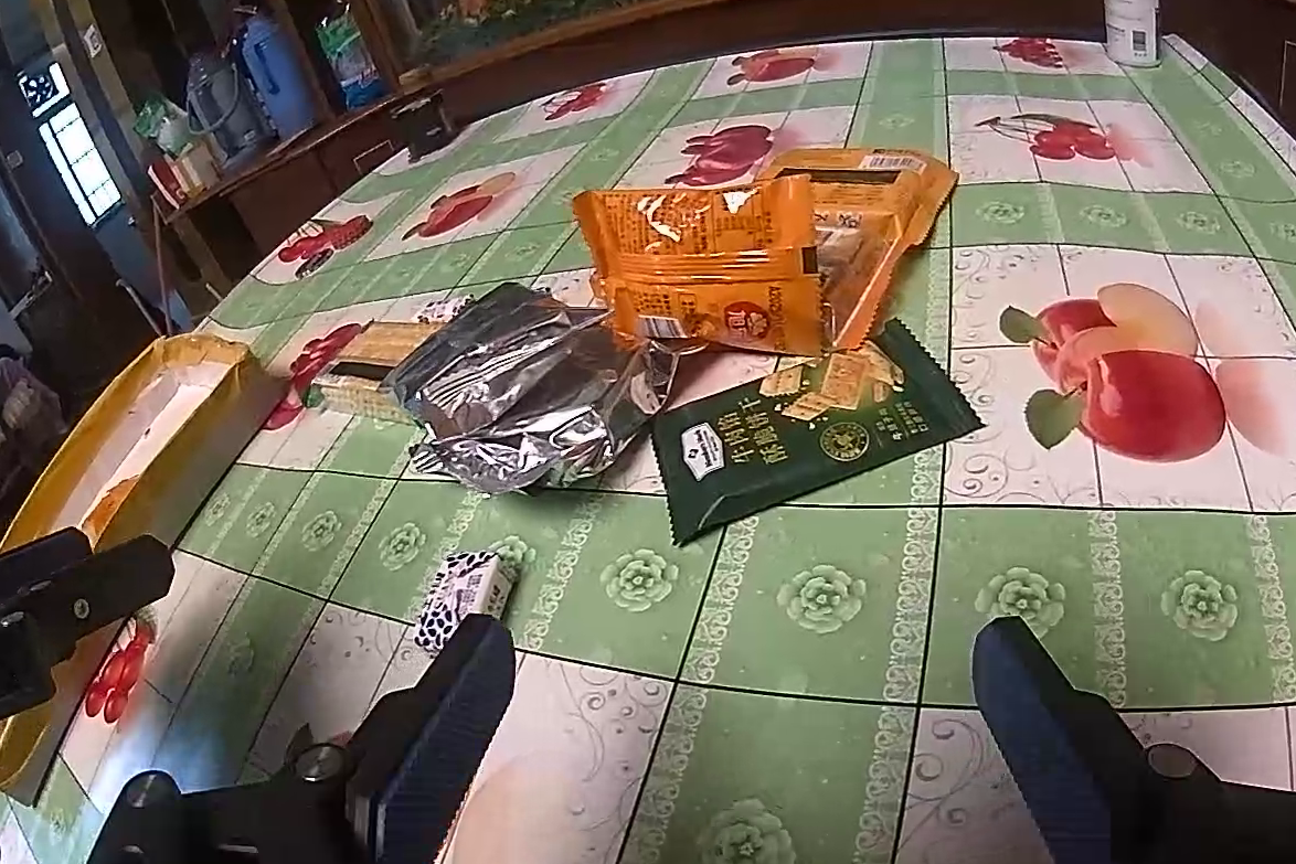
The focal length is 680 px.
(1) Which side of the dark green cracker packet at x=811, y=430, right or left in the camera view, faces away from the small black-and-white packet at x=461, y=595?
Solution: right
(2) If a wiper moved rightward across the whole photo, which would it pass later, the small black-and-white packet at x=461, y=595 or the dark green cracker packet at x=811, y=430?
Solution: the dark green cracker packet
